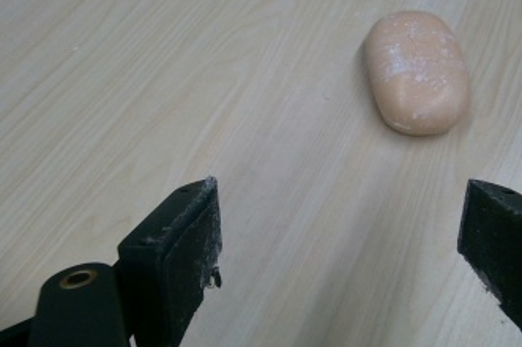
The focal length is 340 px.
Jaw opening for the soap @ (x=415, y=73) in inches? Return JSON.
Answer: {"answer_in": 2.3}
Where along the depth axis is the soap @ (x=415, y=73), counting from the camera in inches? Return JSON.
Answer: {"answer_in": 7.7}
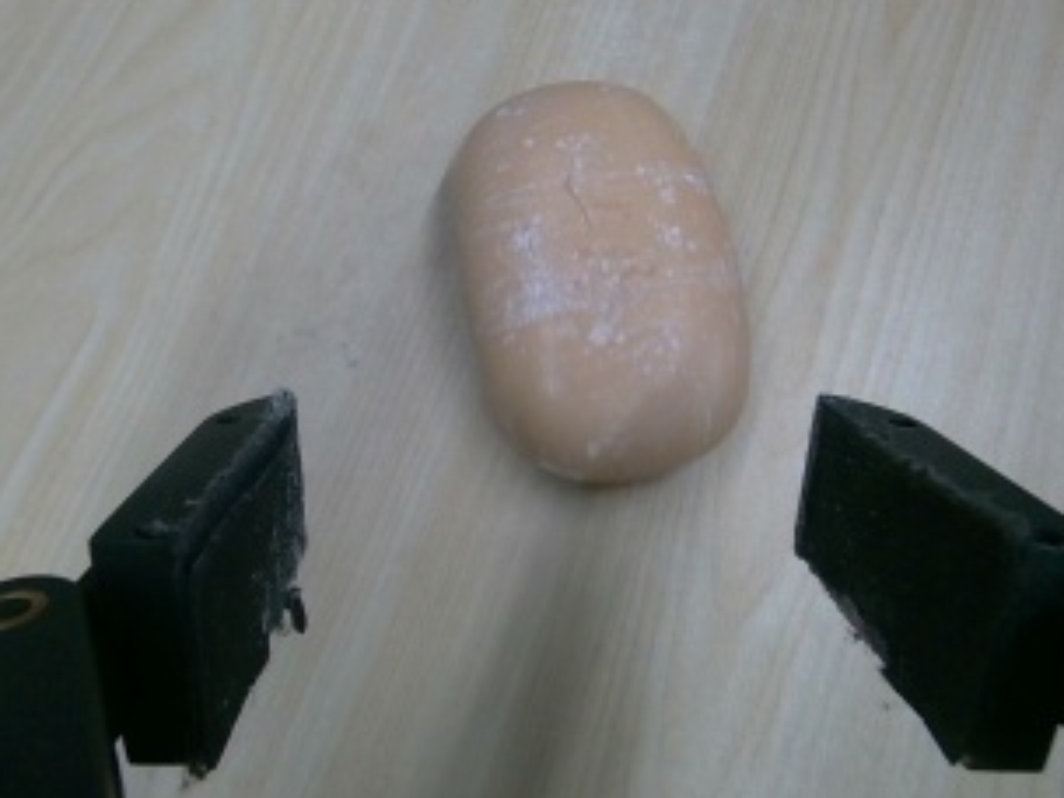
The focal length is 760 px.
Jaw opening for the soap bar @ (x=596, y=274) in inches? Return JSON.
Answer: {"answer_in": 2.2}
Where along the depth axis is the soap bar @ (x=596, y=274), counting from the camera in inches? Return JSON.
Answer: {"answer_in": 5.9}
